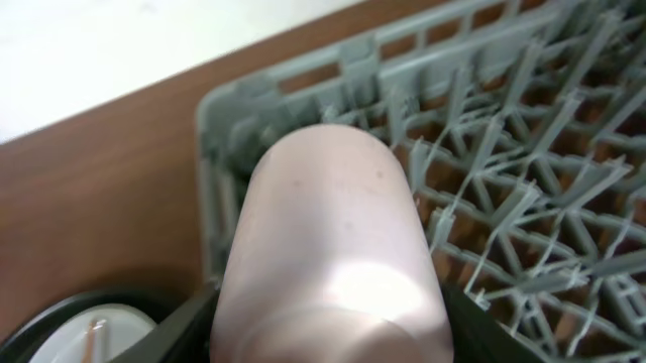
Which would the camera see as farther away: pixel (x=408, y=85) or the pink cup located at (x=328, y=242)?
It's pixel (x=408, y=85).

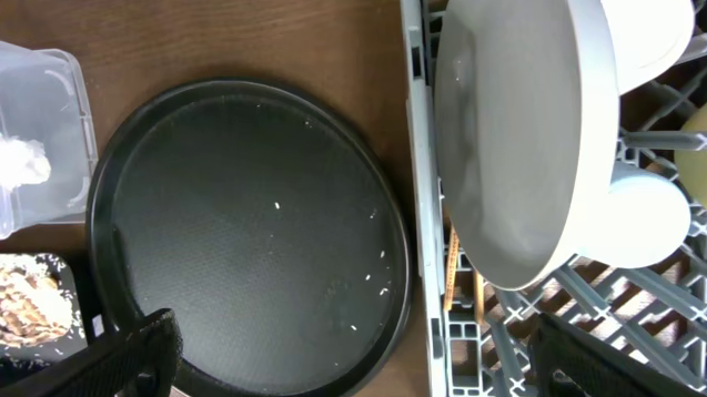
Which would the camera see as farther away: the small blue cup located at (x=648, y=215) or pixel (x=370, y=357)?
It's pixel (x=370, y=357).

